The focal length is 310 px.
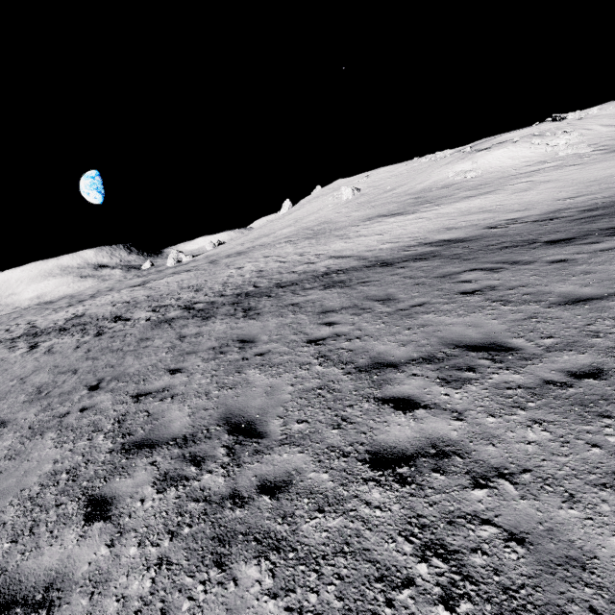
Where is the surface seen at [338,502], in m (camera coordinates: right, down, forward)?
(0.31, 1.94, 3.07)

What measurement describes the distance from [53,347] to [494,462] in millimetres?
19264

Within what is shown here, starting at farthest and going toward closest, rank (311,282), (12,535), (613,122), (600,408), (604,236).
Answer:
(613,122) → (311,282) → (604,236) → (12,535) → (600,408)

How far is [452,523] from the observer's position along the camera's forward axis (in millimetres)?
2604

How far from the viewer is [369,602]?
2227mm

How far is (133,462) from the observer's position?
4566 millimetres

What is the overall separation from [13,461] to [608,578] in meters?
8.09

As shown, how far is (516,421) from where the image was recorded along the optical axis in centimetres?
347

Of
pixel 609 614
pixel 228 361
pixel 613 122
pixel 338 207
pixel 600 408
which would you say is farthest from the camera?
pixel 338 207

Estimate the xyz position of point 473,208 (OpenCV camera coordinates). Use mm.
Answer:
(12205, -7323, 22641)

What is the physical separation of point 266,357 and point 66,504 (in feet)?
13.2

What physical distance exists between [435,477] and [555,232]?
1254cm

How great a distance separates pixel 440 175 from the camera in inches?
1553

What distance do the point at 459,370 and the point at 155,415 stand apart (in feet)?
17.8

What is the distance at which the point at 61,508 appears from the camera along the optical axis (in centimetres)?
401

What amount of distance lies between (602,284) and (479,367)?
13.2ft

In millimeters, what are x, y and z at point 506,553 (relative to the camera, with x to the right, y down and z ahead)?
(1489, 1841, 2297)

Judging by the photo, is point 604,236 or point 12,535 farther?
point 604,236

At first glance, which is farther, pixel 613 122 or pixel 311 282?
pixel 613 122

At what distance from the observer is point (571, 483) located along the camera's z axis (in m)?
2.66

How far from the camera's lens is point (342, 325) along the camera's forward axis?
7.88m

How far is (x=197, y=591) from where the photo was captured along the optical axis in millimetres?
2604

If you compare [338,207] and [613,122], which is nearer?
[613,122]
